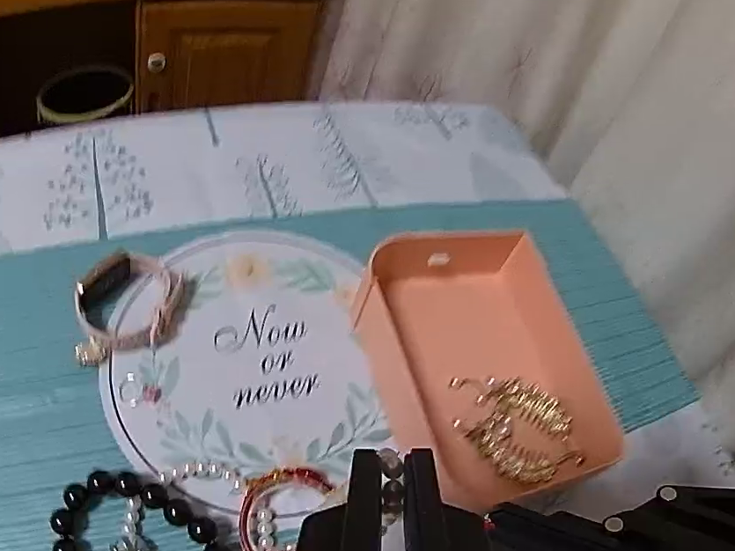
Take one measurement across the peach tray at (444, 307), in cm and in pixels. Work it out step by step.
True span ~ 18.2 cm
Edges: (427, 234), (531, 495)
Span in the image = sqrt((531 - 427)**2 + (495 - 234)**2) = 281 px
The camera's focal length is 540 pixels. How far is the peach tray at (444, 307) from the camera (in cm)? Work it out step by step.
Depth = focal length * true span / span in the image = 540 * 18.2 / 281 = 35.0 cm
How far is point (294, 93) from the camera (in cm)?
103.9
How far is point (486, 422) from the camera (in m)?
0.34
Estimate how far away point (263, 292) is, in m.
0.35
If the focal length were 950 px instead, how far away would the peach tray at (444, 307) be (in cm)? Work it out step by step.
Depth = focal length * true span / span in the image = 950 * 18.2 / 281 = 61.5 cm
